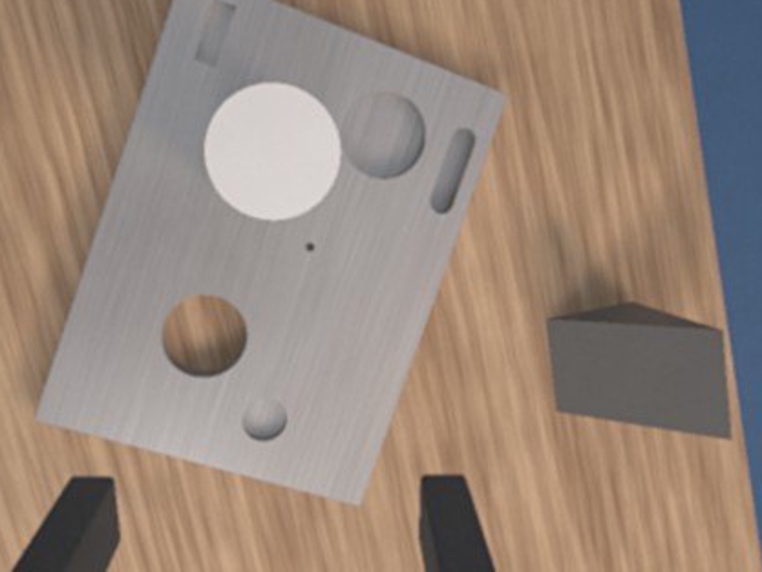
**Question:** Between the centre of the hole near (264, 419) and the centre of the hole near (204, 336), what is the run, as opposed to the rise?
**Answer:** approx. 4.8cm

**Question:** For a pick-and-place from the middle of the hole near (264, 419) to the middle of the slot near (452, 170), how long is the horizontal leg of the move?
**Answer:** approx. 14.5cm

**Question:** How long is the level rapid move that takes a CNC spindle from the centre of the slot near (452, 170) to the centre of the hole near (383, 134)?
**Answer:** approx. 3.7cm

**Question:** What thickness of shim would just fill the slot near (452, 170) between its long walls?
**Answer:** approx. 1.2cm

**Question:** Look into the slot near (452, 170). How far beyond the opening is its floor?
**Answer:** approx. 0.8cm

